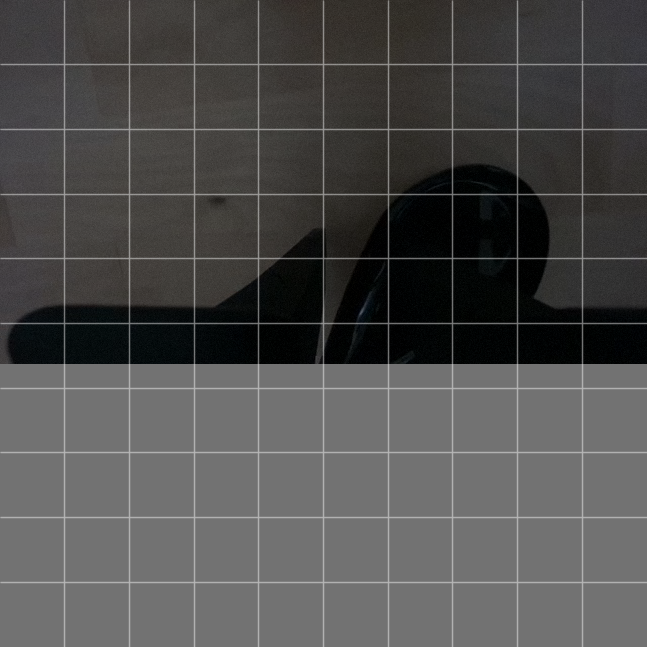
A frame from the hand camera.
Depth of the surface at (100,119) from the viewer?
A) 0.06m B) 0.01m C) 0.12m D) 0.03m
C)

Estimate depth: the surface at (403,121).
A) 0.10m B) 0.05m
A)

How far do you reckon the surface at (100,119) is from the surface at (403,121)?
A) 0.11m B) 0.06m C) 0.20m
A)

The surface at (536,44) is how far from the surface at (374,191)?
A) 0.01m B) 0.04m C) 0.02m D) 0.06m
D)

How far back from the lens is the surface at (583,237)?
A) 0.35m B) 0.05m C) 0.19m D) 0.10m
D)

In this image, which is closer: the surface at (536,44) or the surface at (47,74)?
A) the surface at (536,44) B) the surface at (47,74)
A)

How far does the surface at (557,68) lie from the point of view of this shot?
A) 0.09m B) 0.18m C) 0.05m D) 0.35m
A)

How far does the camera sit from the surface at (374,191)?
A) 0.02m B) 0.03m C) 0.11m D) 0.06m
C)

